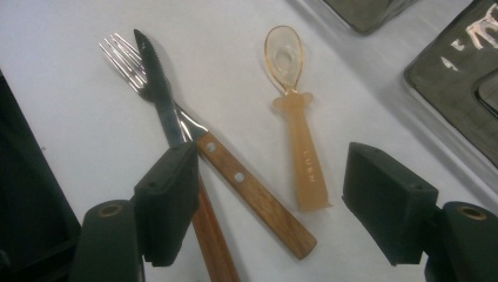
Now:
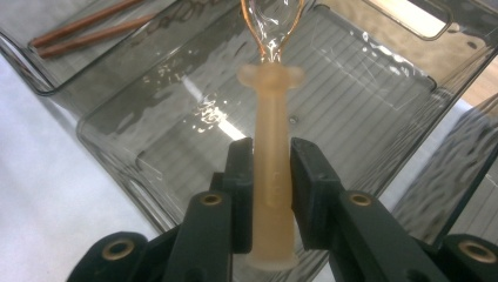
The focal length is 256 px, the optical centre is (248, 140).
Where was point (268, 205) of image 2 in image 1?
moved
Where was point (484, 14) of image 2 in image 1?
out of view
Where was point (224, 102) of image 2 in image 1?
out of view
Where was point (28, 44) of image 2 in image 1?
out of view
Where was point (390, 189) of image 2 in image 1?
out of view
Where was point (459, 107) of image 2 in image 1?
out of view
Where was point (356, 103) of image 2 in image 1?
out of view
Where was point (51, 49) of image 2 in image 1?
out of view
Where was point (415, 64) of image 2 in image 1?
out of view
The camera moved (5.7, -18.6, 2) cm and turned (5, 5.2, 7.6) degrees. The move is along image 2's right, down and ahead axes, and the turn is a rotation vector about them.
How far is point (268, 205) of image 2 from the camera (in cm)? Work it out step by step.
Match in image 1: it moved, so can't triangulate
Depth by eye ≈ 8.0 cm
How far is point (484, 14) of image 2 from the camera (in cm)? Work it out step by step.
Match in image 1: out of view, so can't triangulate
Depth by eye ≈ 19.0 cm
